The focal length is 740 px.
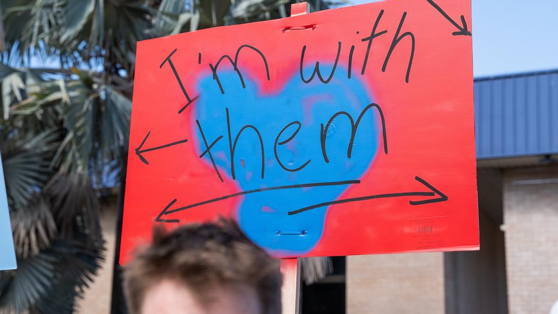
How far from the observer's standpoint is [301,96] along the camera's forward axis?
9.86 feet

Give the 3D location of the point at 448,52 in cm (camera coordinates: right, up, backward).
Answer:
(65, 40, -283)

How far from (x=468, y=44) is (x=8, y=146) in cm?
768

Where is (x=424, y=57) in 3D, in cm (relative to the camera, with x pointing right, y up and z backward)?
(56, 39, -286)

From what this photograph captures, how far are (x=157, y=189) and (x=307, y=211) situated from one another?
681 millimetres

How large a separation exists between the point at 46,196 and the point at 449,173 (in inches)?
316

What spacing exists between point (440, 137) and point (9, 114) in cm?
748

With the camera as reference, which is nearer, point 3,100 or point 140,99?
point 140,99

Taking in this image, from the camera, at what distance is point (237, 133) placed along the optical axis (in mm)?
3071

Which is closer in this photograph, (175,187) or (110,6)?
(175,187)

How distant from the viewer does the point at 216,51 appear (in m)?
3.25

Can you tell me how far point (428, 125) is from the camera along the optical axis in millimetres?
2767

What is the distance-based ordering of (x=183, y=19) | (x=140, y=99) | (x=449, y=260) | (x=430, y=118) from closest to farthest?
(x=430, y=118)
(x=140, y=99)
(x=183, y=19)
(x=449, y=260)

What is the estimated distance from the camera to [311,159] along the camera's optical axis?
9.53ft

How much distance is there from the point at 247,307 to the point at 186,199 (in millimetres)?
1912

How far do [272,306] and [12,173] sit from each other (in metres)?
8.59

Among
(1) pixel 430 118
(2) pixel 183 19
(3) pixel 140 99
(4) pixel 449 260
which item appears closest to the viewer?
(1) pixel 430 118

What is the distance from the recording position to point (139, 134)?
3.24 m

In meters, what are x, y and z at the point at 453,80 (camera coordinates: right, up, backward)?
(0.66, 0.29, -2.78)

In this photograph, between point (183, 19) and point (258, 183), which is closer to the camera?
point (258, 183)

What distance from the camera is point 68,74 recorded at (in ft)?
33.3

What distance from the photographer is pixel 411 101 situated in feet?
9.30

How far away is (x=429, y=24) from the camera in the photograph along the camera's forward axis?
290cm
